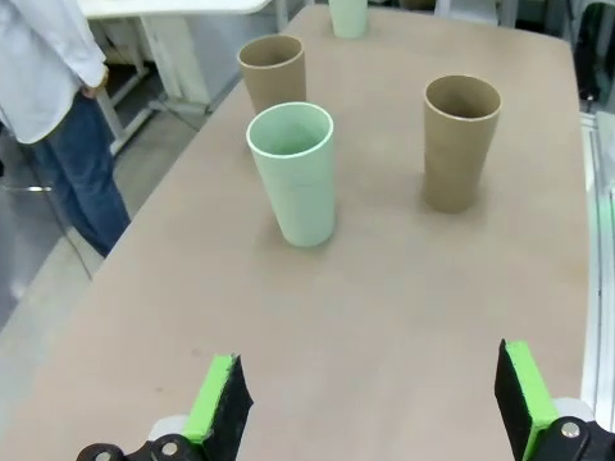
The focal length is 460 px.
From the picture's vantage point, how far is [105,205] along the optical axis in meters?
1.369

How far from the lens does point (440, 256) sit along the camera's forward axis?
53.4cm

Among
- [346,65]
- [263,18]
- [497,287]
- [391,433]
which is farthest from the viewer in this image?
[263,18]

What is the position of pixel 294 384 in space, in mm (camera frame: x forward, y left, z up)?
(458, 14, -158)

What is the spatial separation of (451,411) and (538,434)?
36.5 centimetres

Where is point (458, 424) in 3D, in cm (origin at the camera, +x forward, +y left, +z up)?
(40.9, -14.5, -18.9)

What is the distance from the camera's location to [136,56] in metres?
2.545

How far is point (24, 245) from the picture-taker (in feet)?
6.092

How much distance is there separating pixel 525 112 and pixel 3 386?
1.839 metres

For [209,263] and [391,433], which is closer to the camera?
[391,433]

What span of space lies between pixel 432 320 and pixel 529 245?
165 mm

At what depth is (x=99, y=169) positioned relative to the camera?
1.281 m

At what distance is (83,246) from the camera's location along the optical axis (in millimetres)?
1804

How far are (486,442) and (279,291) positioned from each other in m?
0.279

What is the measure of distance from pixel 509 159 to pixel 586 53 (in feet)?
6.363

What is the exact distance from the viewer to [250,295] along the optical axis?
0.532m

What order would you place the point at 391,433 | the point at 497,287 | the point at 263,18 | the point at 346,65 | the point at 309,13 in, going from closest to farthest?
the point at 391,433 < the point at 497,287 < the point at 346,65 < the point at 309,13 < the point at 263,18

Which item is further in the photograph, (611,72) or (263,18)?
(263,18)

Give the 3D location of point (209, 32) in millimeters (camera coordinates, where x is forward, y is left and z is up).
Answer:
(2121, 490, 973)

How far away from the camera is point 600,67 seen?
1918mm

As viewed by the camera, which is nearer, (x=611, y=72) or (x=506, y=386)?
(x=506, y=386)

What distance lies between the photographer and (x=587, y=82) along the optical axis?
6.478 feet

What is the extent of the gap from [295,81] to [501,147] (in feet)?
1.037
